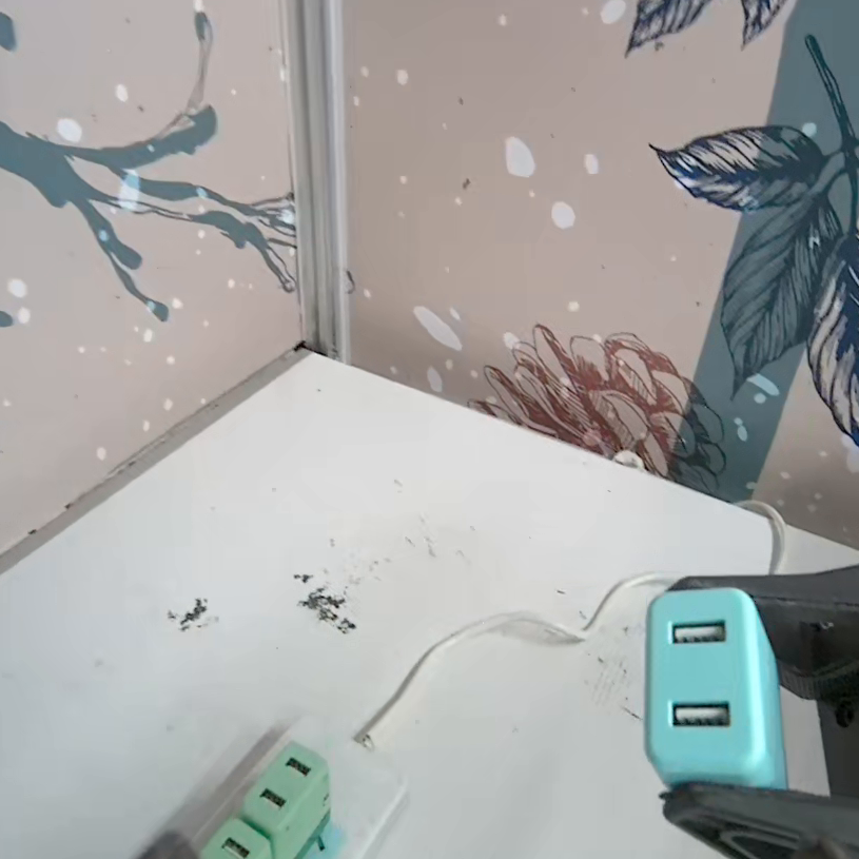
> Within the frame, could more equal-width items be lined up side by side to the left of the teal adapter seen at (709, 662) than to its right?
yes
> Would a gripper entering from the right border of the photo reach the teal adapter sooner than one entering from the left border?
yes
